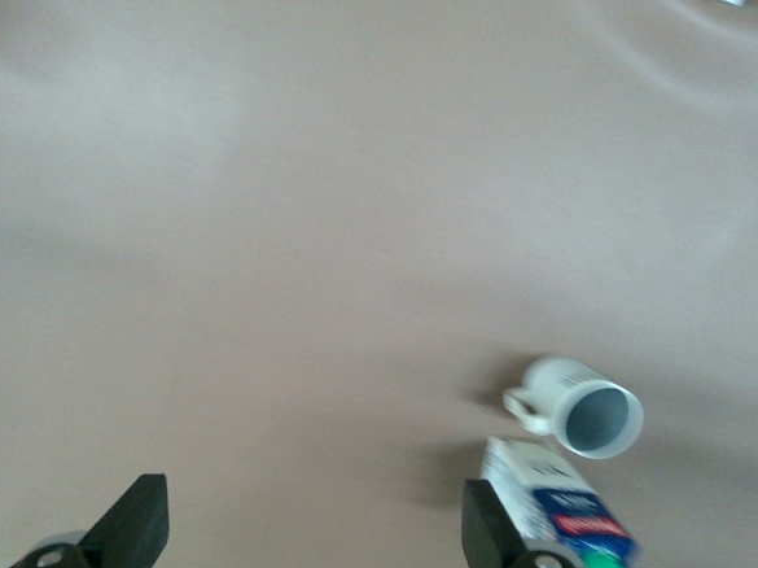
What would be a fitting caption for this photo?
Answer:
A tipped-over mug and a carton sit near a robot gripper on a mostly bare surface.
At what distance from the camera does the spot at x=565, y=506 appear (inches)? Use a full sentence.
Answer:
The distance between the lens and the spot at x=565, y=506 is 19.1 in.
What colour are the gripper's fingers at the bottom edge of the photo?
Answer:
Black
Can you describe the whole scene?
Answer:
A robot gripper's two fingers reach in from the bottom edge over a plain, pale surface. A mug lies on its side at the lower right, next to a white carton with a blue and red label and a green part at its end. Most of the surface is empty, with soft shadows beside the objects.
